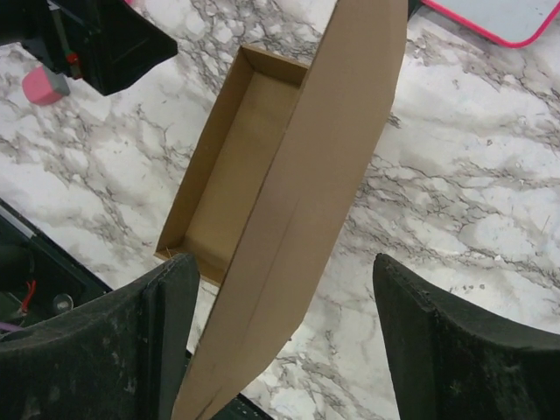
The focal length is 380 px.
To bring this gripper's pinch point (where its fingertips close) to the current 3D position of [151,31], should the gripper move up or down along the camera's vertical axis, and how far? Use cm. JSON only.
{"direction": "up", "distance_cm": 15.9}

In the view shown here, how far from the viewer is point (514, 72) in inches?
16.78

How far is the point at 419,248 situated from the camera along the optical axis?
0.435 m

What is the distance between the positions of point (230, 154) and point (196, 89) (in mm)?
100

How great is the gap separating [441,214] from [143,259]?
0.374 m

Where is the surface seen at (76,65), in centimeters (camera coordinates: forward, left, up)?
(28.3, 14.8, 10.6)

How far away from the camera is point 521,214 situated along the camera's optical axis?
41.6cm

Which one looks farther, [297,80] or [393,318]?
[297,80]

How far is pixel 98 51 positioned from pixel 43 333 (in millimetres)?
242

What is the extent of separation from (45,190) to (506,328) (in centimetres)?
59.2

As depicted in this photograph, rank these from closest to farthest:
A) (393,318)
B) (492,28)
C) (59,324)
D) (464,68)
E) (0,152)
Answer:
(59,324), (393,318), (492,28), (464,68), (0,152)

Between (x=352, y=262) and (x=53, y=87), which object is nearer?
(x=352, y=262)

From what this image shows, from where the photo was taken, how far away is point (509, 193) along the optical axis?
0.419 metres

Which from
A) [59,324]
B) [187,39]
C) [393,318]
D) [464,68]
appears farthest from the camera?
[187,39]

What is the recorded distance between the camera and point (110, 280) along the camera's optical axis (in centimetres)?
50.7

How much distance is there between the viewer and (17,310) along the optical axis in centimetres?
52.3

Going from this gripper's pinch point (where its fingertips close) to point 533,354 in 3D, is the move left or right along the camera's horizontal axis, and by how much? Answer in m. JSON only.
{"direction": "right", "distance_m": 0.030}

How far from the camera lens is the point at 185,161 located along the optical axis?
1.630ft

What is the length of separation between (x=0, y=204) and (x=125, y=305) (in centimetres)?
57.8

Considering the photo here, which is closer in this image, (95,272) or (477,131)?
(477,131)

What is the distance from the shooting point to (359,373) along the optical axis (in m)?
0.439

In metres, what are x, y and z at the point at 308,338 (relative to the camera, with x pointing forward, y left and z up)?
(0.454, -0.035, -0.154)

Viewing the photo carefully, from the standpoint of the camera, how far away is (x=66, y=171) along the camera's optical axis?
1.737ft

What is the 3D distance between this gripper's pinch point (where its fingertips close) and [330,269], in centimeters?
31.4

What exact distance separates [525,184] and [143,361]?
453 millimetres

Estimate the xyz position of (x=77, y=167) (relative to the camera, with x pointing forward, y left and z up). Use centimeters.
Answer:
(52.7, 27.5, 5.8)

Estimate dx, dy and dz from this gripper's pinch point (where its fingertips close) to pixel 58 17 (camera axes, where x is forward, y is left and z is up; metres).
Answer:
(0.110, 0.150, 0.148)
